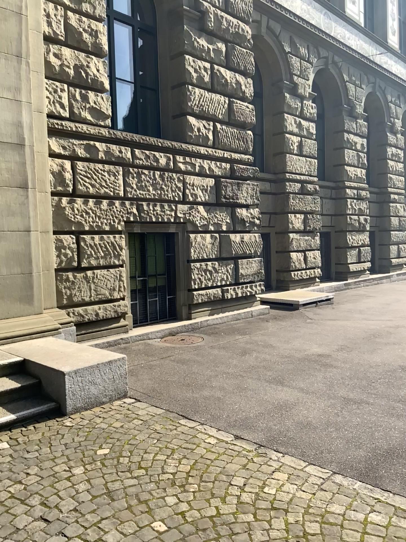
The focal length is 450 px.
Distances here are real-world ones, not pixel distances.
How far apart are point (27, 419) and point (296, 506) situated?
2347 millimetres

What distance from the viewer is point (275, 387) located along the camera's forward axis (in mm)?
4500

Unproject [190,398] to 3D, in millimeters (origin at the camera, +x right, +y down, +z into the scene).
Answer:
(-112, 1256, 4270)

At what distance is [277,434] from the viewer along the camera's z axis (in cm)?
350

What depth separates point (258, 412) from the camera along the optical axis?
3.91 m

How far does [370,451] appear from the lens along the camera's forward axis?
3.23 m

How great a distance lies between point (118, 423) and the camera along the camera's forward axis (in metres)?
3.77

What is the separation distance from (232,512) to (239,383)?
2.12 m

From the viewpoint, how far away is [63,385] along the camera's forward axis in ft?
13.2

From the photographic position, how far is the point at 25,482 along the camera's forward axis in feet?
9.46

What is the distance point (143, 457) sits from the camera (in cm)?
316

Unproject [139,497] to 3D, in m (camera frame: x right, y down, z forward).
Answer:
(-0.37, 1.38, 2.68)

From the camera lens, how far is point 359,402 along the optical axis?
410cm

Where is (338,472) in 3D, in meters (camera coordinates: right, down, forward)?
(0.89, 1.35, 2.95)

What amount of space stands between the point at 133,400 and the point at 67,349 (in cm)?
88
